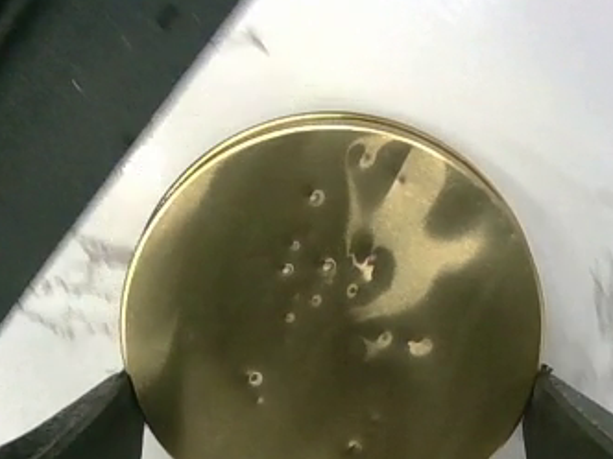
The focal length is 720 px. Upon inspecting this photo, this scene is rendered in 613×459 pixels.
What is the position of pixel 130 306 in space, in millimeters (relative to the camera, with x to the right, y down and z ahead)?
(-33, 15, 135)

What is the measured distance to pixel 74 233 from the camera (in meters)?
0.15

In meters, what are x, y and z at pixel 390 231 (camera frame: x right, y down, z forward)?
(0.015, 0.000, 0.132)

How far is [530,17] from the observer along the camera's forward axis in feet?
0.47

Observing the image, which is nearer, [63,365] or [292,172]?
[292,172]

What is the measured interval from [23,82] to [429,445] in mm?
111

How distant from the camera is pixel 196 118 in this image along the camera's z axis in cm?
14.8

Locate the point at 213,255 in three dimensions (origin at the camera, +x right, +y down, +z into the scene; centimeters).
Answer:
(-1.7, 0.5, 13.3)

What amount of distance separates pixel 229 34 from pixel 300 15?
0.01m

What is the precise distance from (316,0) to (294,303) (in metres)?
0.06

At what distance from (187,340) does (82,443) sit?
0.03 meters

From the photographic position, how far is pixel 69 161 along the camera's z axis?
15.9 cm

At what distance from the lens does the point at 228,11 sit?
152 mm

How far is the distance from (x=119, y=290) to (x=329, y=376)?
5.1 centimetres

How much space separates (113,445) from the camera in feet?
0.41

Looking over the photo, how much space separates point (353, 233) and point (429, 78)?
37 millimetres

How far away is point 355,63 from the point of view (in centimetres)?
14.6

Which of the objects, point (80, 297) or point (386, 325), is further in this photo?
point (80, 297)

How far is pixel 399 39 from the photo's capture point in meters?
0.14

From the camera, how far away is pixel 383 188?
0.13 m
